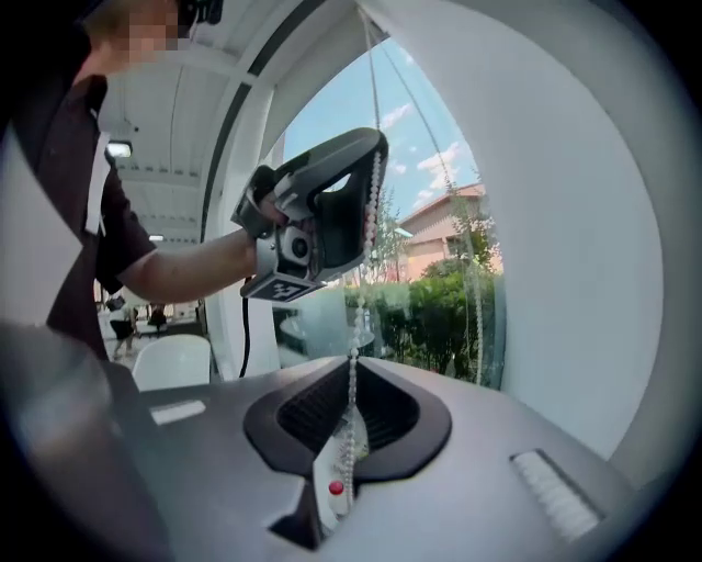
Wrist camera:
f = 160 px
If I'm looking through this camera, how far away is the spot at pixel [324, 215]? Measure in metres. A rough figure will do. Approx. 0.17 m.
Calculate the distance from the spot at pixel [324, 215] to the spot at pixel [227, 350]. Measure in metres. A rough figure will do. Approx. 0.72 m.
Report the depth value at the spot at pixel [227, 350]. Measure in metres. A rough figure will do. Approx. 0.54 m.
